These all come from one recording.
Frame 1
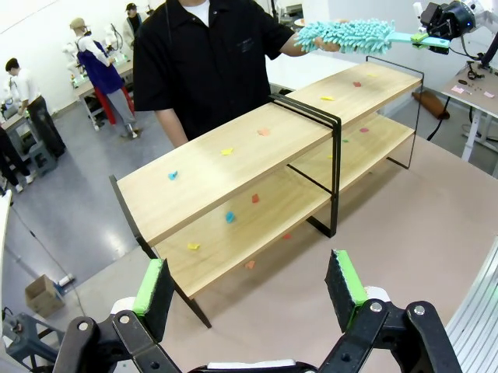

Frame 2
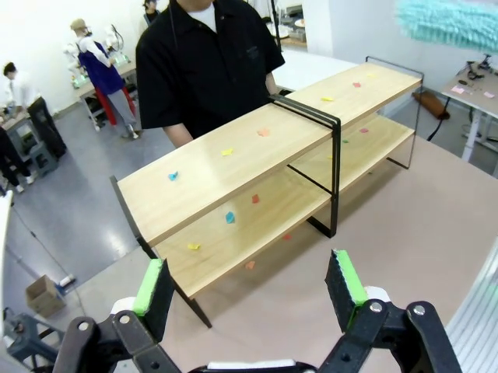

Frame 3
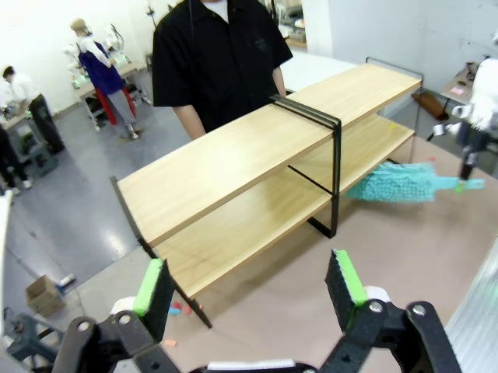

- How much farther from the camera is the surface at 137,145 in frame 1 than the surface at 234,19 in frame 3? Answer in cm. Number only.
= 219.5
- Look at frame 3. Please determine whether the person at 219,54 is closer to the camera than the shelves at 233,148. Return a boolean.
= false
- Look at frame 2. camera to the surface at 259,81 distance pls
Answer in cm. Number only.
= 82.9
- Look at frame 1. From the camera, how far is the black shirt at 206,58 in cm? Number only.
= 70.9
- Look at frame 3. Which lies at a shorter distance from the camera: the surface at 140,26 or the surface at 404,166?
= surface at 404,166
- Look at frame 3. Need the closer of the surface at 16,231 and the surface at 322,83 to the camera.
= surface at 322,83
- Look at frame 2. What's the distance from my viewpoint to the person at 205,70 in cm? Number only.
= 71.5
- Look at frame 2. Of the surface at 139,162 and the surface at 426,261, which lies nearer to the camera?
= surface at 426,261
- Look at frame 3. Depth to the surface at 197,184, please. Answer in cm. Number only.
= 48.0
